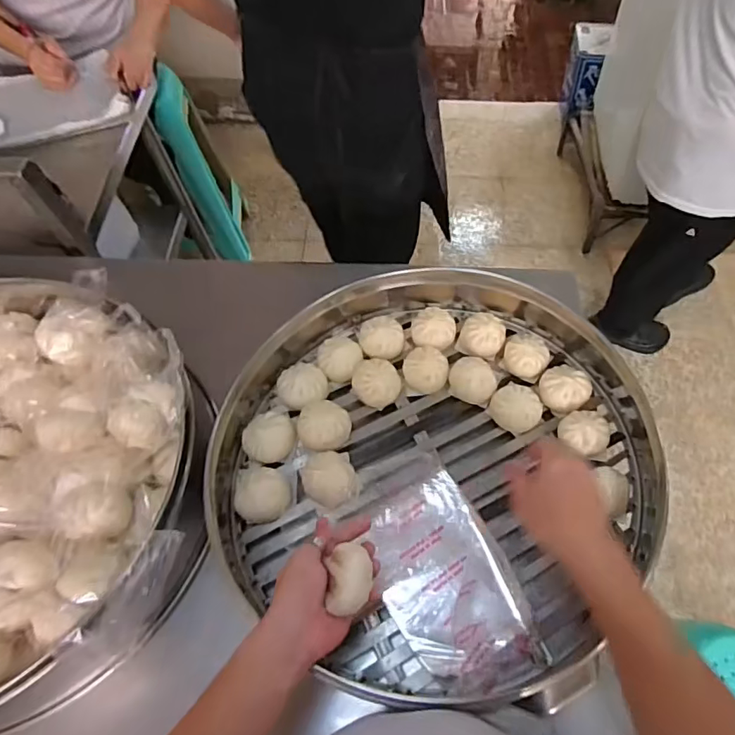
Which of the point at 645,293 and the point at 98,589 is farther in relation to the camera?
the point at 645,293

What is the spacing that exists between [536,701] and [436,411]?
1.252ft

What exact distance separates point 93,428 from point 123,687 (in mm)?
376

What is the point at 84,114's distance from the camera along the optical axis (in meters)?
1.264

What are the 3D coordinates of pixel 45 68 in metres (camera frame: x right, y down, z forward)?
(-0.655, -0.625, 1.233)

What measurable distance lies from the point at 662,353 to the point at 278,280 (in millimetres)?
1532

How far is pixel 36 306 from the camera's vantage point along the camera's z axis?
80.7cm

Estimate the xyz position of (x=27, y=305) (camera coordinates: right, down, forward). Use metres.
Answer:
(-0.450, -0.082, 0.796)

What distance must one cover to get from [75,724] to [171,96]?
1684 mm

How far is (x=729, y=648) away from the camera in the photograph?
2.554ft

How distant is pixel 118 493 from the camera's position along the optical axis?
0.628m

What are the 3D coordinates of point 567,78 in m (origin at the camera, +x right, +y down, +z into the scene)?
(0.999, -1.402, 2.450)

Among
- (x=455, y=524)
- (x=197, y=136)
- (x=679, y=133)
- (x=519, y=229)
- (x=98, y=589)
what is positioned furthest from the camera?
(x=519, y=229)

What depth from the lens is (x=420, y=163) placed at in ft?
3.911

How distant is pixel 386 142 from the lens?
1100 millimetres

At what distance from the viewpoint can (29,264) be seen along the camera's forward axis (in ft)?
3.381

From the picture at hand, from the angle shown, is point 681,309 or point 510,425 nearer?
point 510,425

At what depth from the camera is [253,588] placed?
2.127ft

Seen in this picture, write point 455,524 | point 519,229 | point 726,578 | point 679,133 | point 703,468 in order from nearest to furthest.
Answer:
point 455,524, point 679,133, point 726,578, point 703,468, point 519,229

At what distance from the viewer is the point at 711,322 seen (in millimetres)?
1904

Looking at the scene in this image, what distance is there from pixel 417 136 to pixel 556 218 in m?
1.390

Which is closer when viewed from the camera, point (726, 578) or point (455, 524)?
point (455, 524)

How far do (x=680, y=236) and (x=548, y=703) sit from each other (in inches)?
48.96
